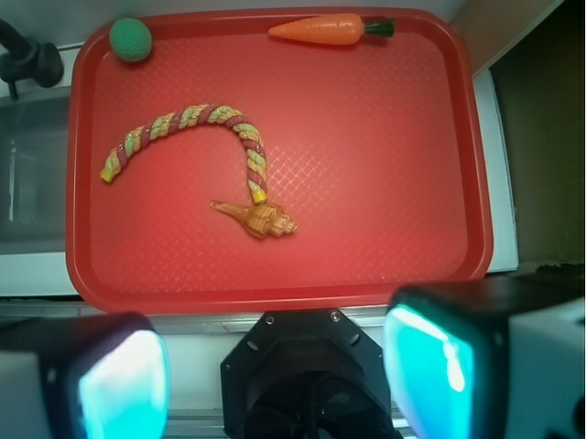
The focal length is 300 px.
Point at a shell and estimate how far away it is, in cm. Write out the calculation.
Pixel: (263, 219)
Edges: (253, 235), (254, 205)
Apparent size = √((254 - 253)² + (235 - 205)²) = 30 px
True size ≈ 2.7 cm
Depth = focal length × true size / apparent size = 300 × 2.7 / 30 = 27.0 cm
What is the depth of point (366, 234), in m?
0.29
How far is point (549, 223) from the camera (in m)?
0.26
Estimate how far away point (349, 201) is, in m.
0.29
